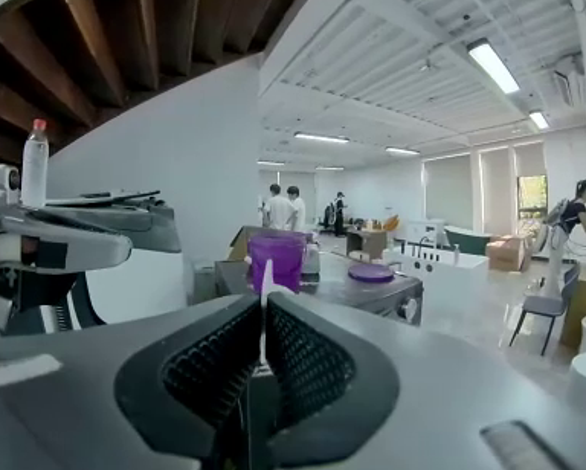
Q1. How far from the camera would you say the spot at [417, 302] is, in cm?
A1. around 73.0 centimetres

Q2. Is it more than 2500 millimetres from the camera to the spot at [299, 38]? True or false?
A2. false

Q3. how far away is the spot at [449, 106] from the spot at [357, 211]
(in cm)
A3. around 330.6 centimetres

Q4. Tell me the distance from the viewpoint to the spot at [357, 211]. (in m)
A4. around 5.840 metres

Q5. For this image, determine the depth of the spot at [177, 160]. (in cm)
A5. around 154.4 centimetres

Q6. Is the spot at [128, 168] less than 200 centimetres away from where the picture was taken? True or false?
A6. true

